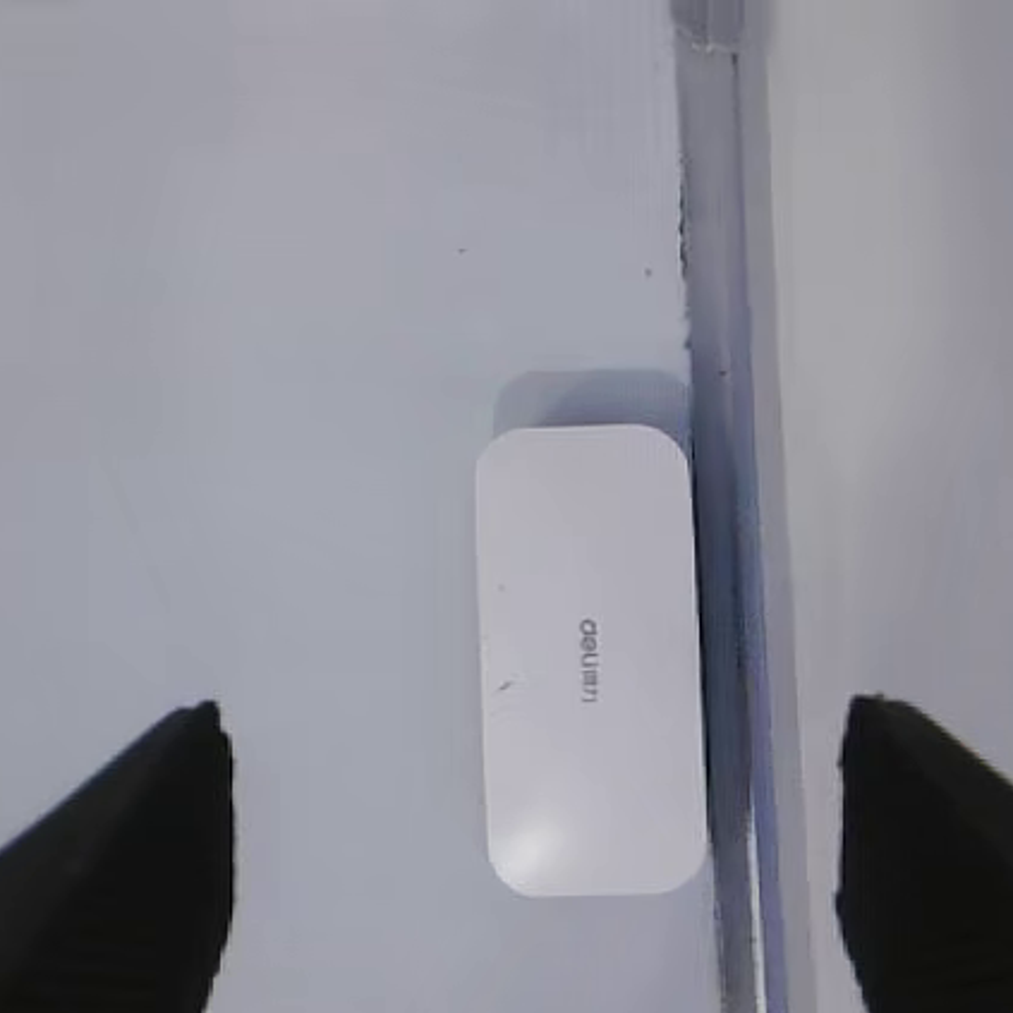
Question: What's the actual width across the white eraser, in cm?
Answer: 6.3 centimetres.

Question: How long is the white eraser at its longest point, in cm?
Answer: 13.8 centimetres.

